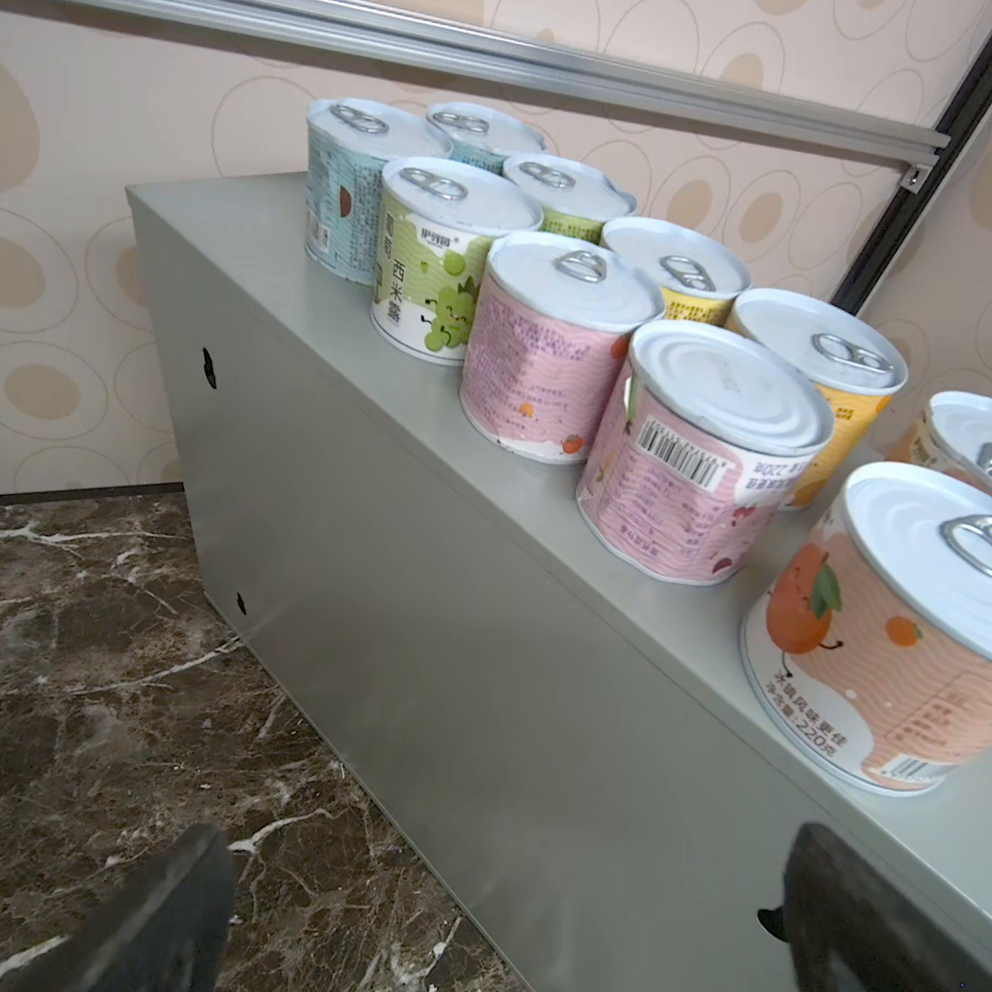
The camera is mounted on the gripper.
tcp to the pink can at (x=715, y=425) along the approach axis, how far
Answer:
around 11.2 centimetres
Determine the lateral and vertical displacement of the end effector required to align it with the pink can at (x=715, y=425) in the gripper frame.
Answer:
right by 6.6 centimetres, up by 3.3 centimetres
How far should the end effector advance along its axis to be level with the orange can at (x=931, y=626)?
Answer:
around 5.8 centimetres
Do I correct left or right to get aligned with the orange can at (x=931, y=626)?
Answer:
right
